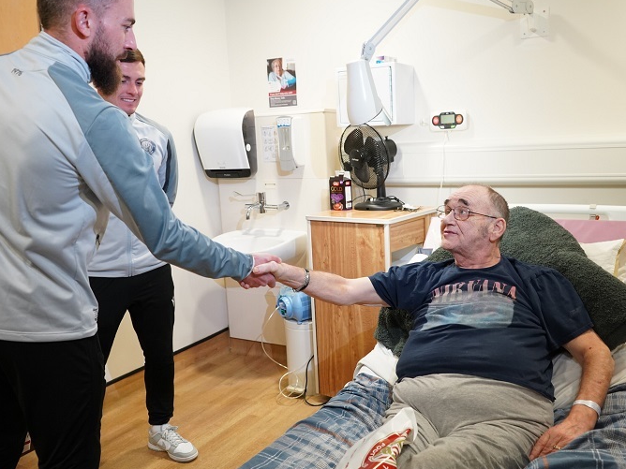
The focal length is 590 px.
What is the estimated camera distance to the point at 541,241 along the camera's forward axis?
2.10m

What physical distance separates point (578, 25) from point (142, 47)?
7.51 ft

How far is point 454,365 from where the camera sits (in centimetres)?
178

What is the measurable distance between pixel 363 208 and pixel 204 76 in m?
1.44

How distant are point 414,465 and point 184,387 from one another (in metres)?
2.15

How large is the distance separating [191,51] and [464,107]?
1.71 m

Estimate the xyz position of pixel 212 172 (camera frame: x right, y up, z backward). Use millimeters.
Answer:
(-641, 394, -3771)

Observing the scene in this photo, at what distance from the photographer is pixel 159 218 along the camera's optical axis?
1.50 metres

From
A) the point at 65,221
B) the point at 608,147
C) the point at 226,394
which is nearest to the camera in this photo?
the point at 65,221

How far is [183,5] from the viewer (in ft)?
11.8

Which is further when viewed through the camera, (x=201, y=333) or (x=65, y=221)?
(x=201, y=333)

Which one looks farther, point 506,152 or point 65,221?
point 506,152

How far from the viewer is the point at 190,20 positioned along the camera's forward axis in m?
3.64

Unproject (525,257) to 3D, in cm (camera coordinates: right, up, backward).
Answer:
(76, -8, -209)

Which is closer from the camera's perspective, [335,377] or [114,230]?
[114,230]

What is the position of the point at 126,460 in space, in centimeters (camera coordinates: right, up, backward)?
(-81, -98, -257)

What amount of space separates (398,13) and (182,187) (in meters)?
1.70

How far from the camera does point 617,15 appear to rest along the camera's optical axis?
2.65 meters

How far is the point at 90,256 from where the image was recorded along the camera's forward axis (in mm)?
1510

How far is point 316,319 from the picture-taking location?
9.93 feet

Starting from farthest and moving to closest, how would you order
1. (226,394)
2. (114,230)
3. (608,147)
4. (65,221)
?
(226,394) → (608,147) → (114,230) → (65,221)

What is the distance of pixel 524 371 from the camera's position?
5.69ft

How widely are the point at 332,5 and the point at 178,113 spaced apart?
1.11m
